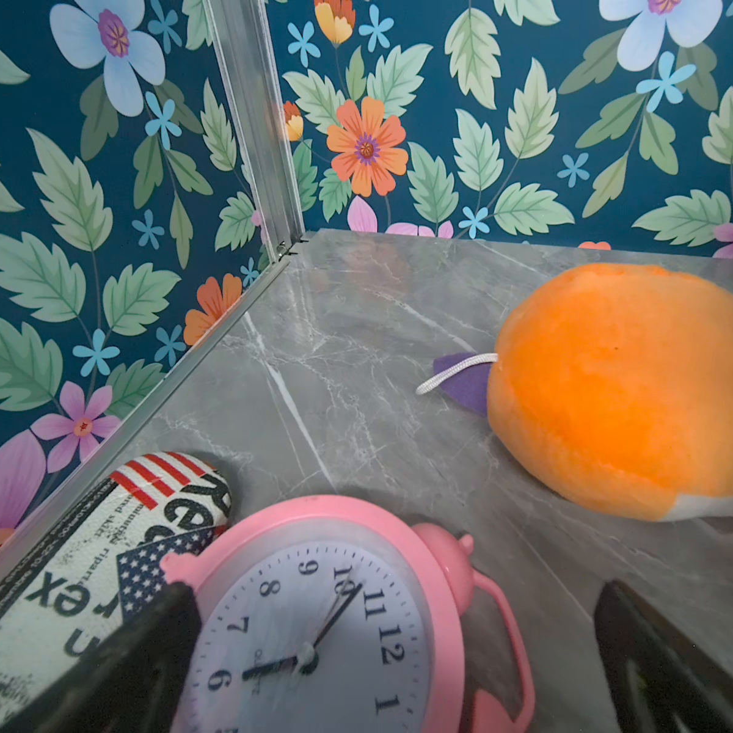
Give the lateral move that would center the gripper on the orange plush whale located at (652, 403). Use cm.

Roughly 8.9 cm right.

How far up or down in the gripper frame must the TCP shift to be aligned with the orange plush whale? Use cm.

Shift 1.2 cm up to line up.

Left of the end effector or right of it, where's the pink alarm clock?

left

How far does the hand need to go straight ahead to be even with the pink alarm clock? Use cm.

Looks like 4.0 cm.

